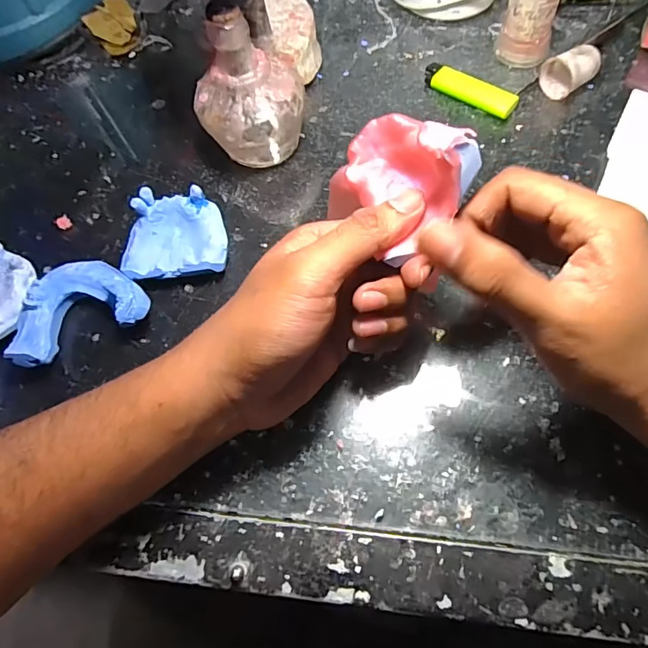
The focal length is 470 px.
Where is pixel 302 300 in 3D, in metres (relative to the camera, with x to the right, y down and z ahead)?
(-0.008, -0.010, 0.197)

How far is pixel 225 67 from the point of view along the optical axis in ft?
0.98

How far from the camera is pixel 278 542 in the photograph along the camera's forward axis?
0.25 metres

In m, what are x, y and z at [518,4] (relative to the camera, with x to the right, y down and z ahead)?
(0.146, -0.239, 0.330)

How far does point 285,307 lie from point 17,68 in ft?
1.35

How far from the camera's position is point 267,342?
0.20 m

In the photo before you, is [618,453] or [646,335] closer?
[646,335]

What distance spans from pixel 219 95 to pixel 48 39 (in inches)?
9.42

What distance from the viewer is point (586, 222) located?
17.4 centimetres

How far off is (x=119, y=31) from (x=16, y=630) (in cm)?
107.3

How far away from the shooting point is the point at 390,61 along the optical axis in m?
0.39

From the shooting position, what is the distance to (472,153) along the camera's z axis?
191 millimetres

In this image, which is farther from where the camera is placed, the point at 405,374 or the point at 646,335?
the point at 405,374

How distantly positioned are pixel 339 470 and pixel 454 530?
2.58 inches

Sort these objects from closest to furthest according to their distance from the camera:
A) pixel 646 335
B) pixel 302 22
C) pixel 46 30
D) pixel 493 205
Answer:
pixel 646 335 → pixel 493 205 → pixel 302 22 → pixel 46 30

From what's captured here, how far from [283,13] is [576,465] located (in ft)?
1.26

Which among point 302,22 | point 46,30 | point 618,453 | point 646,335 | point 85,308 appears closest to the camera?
point 646,335

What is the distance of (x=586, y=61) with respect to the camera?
325mm

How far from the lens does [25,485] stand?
204 mm

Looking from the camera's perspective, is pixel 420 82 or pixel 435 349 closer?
pixel 435 349

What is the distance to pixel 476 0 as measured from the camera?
0.39 meters

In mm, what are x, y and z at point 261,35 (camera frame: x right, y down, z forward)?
(-47, -224, 363)

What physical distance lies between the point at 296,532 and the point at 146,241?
20.5 centimetres
